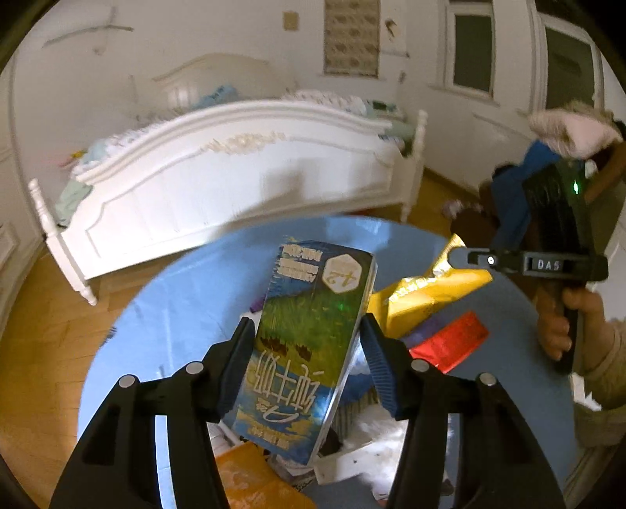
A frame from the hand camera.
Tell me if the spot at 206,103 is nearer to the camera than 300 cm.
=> yes
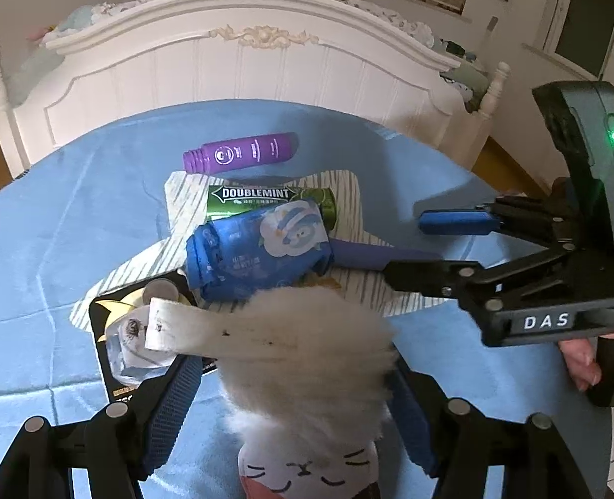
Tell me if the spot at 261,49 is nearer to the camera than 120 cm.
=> yes
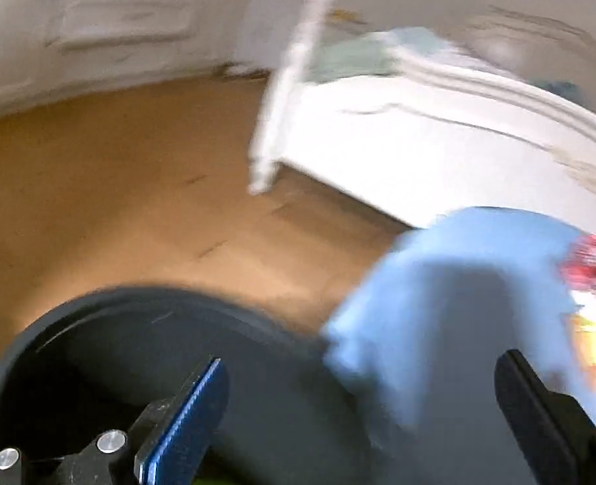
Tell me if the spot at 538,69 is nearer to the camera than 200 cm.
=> no
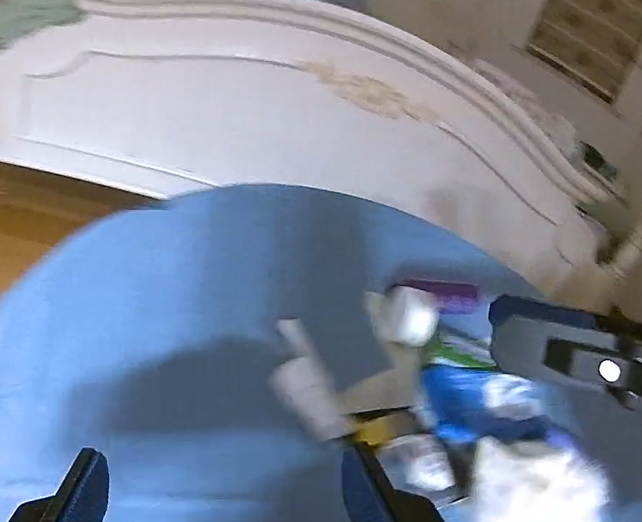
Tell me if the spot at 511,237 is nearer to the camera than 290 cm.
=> yes
